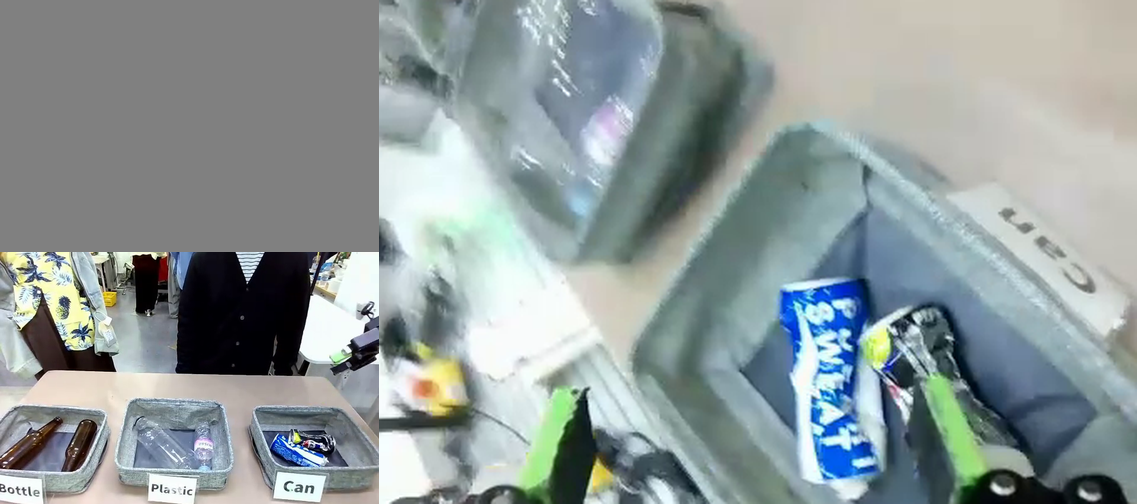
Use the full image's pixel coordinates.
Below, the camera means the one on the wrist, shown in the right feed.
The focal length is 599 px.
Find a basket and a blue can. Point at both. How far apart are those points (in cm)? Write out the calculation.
Basket: at (709, 296), depth: about 41.6 cm
Blue can: at (832, 381), depth: about 34.6 cm
Gap across the image: about 8.8 cm
Depth gap = 41.6 - 34.6 = 7.0 cm
Total distance = sqrt(gap across the image^2 + depth gap^2) = sqrt(8.8^2 + 7.0^2) = 11.2 cm
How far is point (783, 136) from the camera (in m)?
0.346
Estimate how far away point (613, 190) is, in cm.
42.6
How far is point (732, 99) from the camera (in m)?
0.472
